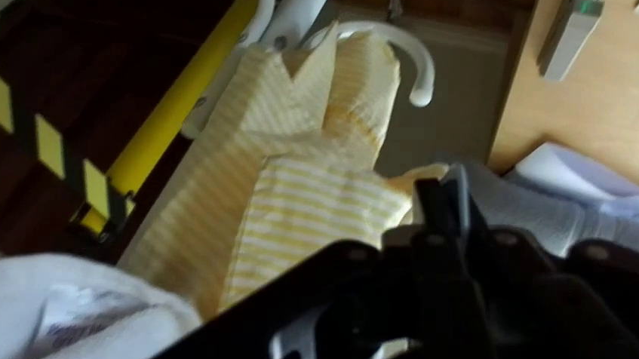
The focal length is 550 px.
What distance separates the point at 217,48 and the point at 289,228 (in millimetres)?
1112

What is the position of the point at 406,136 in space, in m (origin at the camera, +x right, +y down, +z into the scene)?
(0.234, -0.118, 1.479)

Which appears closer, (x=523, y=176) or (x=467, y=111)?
(x=523, y=176)

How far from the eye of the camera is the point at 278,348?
0.097m

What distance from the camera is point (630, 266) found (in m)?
0.114

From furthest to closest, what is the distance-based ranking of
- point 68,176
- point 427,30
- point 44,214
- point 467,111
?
point 427,30 → point 467,111 → point 44,214 → point 68,176

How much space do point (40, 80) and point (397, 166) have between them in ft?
3.484

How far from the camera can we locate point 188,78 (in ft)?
4.072

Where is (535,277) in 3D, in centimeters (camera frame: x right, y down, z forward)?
(4.1, 1.9, 10.5)

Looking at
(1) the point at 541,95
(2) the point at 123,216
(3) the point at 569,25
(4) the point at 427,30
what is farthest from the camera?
(4) the point at 427,30

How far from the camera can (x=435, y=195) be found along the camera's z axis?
15.3 cm

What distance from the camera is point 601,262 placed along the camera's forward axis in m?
0.115

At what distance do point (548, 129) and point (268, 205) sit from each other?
25.83 inches

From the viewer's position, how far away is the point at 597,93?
0.734m

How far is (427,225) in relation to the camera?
0.452 feet

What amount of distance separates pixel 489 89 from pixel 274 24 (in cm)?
115.5

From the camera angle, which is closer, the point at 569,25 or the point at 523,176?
the point at 569,25

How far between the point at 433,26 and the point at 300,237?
1.528 metres

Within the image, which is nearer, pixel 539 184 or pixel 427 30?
pixel 539 184

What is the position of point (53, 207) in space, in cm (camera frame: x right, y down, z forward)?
(-61.4, 6.4, 131.8)

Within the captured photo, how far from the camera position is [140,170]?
1.068 metres

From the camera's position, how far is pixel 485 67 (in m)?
1.590

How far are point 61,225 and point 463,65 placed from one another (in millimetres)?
1144
